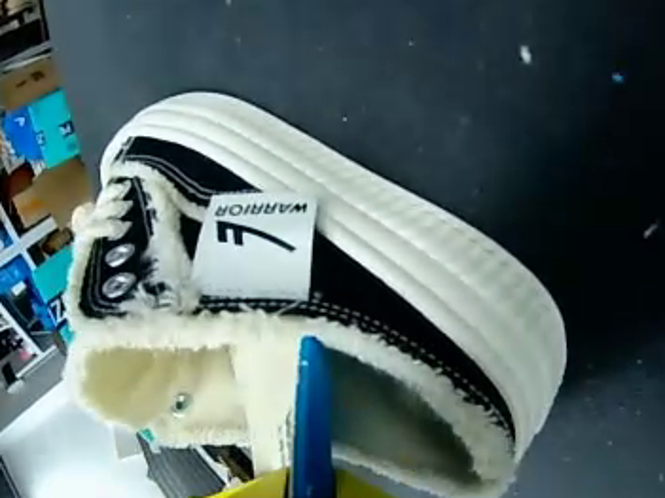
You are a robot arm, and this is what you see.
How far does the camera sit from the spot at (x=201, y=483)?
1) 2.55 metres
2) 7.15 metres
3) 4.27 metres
1
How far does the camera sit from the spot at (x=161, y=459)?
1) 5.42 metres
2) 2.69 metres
2
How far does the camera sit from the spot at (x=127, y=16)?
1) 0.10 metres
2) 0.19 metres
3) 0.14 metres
2
